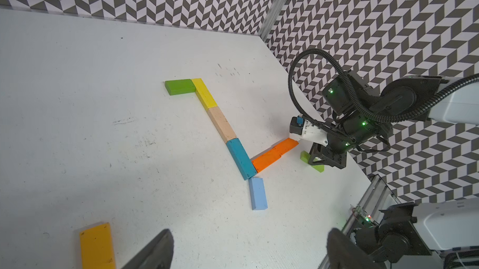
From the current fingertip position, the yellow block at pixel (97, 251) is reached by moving 18.1 cm left, 13.4 cm down and 7.1 cm forward.
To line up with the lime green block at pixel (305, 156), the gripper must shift right.
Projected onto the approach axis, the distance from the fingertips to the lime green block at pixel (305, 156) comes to 34.1 cm.
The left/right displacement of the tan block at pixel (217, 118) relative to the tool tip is 5.5 cm left.
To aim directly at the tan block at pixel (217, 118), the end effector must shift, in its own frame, down.
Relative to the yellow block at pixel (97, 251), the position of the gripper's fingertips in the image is higher.
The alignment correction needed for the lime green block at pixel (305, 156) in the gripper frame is 17.4 cm right and 18.2 cm down.
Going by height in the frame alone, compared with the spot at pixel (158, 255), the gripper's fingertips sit higher.
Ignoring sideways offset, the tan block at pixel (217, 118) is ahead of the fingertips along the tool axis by 32.7 cm.
